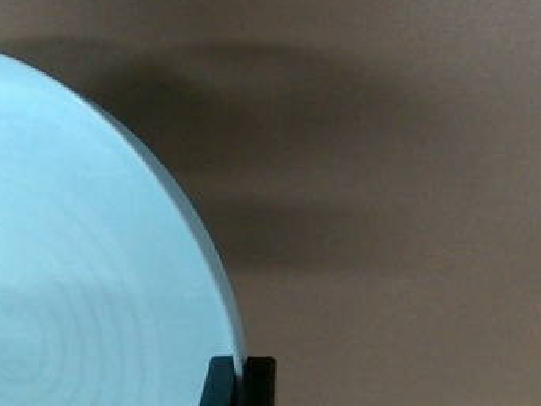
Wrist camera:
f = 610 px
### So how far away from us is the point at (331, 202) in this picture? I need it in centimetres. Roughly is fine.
The distance between the lens and the point at (331, 202) is 25 centimetres.

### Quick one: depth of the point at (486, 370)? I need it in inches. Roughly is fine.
The distance from the camera to the point at (486, 370) is 11 inches.

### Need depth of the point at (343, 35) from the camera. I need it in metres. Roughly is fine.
The camera sees the point at (343, 35) at a depth of 0.23 metres.

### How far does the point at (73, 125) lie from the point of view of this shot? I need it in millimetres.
The range from the camera to the point at (73, 125) is 160 millimetres.

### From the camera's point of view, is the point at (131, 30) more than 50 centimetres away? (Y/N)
N

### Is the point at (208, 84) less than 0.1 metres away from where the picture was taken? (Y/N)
N

